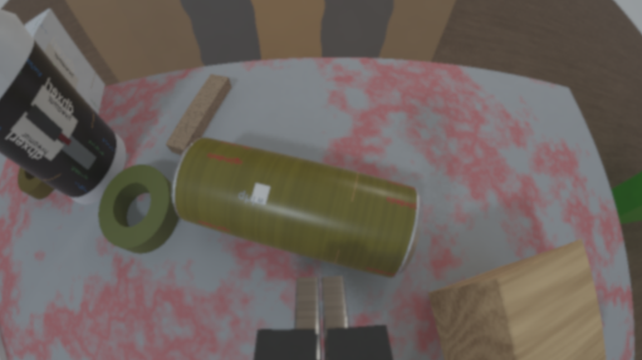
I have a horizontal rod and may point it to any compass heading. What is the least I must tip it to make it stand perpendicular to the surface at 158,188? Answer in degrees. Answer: 90
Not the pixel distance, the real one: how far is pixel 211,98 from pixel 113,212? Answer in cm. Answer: 11.2
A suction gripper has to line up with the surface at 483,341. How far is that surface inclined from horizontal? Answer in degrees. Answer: 90
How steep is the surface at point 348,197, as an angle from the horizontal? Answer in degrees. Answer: 4
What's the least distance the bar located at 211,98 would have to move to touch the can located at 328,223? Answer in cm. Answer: 2.5
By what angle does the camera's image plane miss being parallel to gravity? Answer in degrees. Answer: 65
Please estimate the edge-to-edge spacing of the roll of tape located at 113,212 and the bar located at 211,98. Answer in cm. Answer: 2.1
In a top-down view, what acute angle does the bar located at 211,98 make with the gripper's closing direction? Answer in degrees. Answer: 69
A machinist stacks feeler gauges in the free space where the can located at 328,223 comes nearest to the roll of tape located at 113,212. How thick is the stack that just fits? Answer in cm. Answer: 1.3
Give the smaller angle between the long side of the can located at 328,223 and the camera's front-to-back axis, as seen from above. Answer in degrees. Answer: 78
